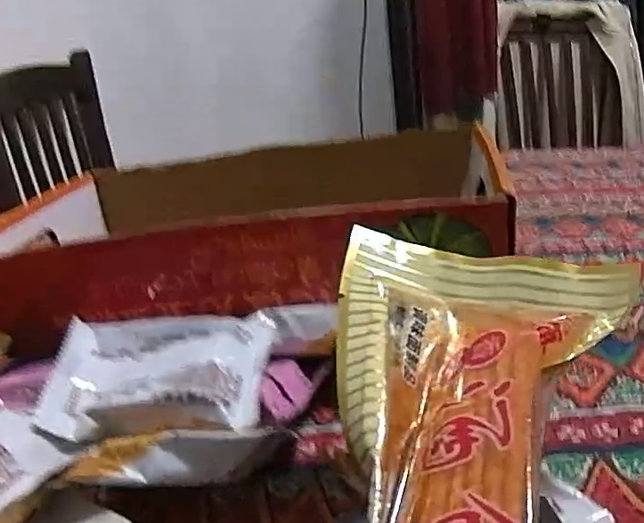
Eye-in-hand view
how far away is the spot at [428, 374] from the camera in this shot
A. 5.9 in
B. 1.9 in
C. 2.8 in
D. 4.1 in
A
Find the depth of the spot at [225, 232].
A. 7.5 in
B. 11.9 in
B
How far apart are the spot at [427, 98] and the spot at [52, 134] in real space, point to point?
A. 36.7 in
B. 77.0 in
A
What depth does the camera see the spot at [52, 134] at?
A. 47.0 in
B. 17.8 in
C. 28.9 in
A
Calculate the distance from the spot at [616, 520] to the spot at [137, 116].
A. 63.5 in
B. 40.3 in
A
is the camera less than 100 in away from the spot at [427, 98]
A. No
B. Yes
B
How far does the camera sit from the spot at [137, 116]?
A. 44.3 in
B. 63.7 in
B
